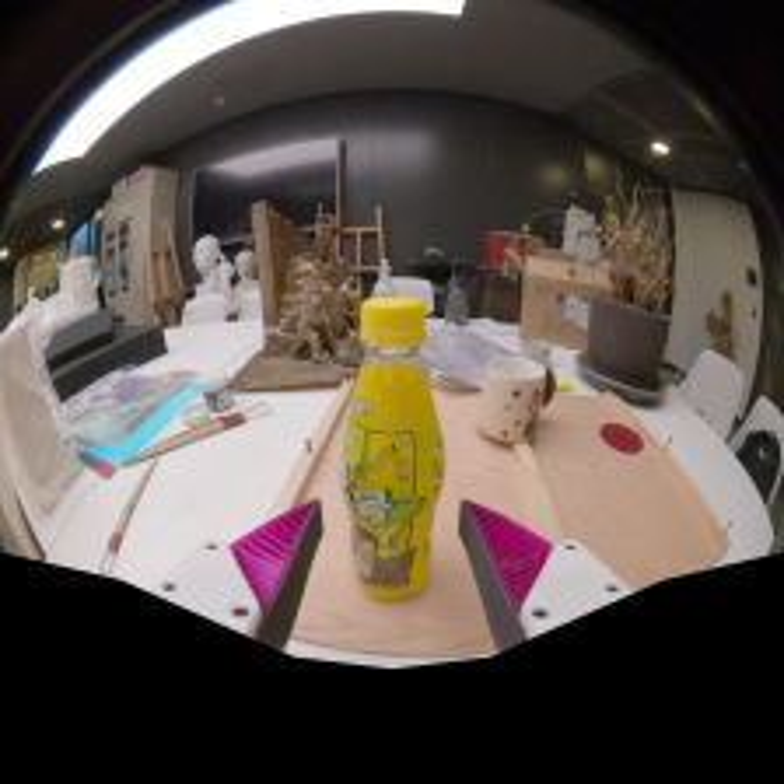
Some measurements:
Looking at the picture, what's the actual width of the yellow bottle at x=393, y=446?
A: 5 centimetres
B: 10 centimetres
=> A
How far away from the viewer does the yellow bottle at x=393, y=446 sit?
A: 5 centimetres
B: 14 centimetres
C: 8 centimetres
=> B
